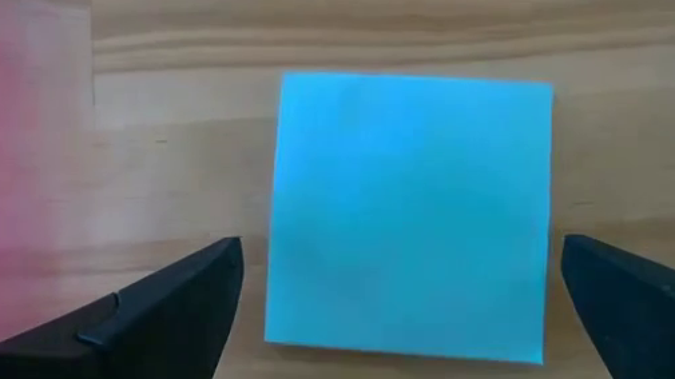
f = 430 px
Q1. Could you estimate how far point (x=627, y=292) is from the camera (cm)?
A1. 7.9 centimetres.

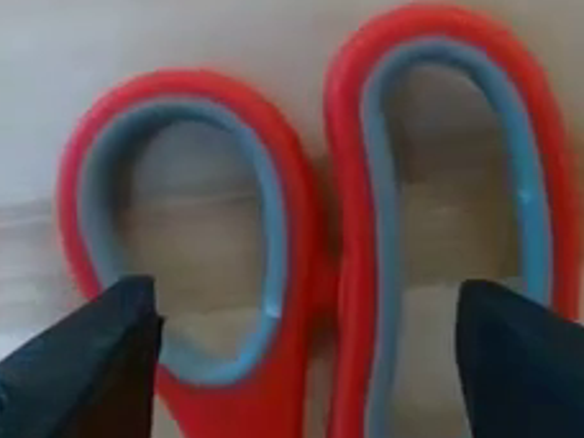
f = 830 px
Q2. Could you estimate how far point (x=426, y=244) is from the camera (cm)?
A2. 12.5 centimetres.

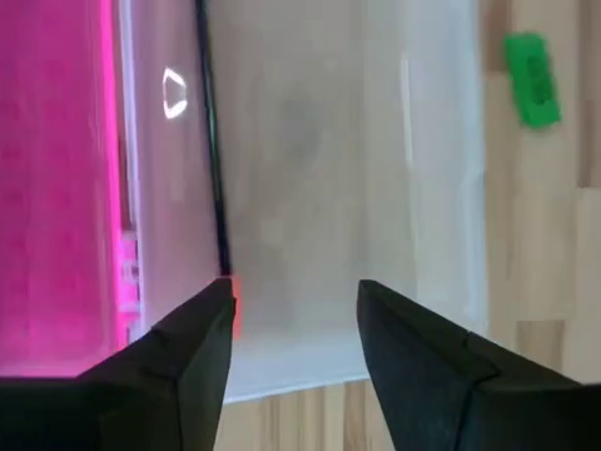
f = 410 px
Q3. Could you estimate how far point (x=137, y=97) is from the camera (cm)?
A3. 16.2 centimetres.

